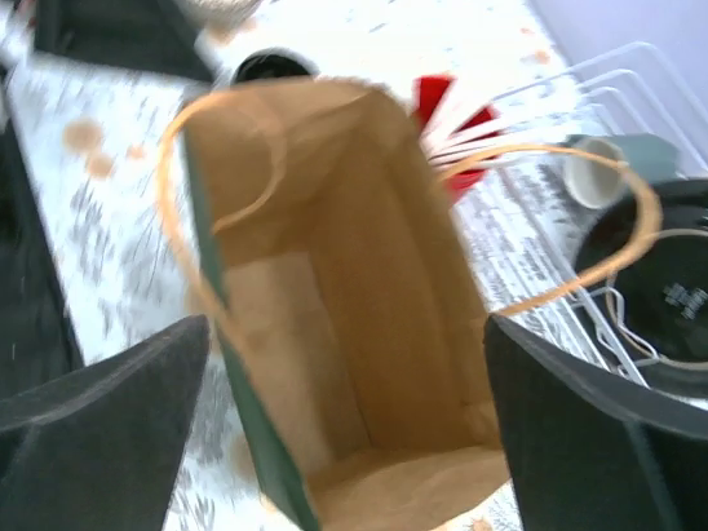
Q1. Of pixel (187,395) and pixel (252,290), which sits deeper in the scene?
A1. Pixel (252,290)

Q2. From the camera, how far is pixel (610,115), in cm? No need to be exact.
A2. 70 centimeters

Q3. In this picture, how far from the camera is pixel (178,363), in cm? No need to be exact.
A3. 13 centimeters

